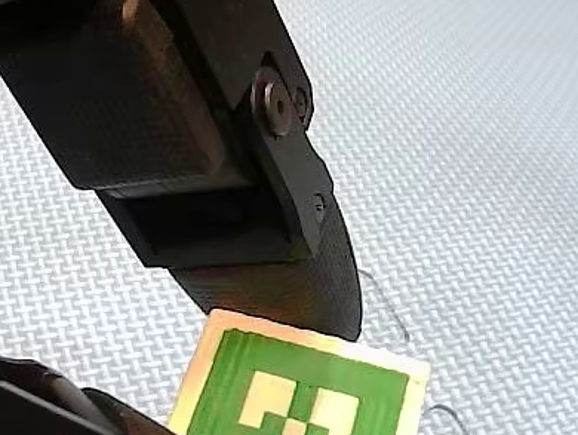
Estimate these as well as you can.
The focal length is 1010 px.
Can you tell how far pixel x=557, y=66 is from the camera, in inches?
17.3 inches
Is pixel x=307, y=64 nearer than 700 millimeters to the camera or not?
yep
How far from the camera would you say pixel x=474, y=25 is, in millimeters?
462 millimeters
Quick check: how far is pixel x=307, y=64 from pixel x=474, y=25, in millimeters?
106 millimeters
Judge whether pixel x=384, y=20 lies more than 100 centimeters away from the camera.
nope
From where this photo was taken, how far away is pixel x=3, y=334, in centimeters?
25.2 centimeters
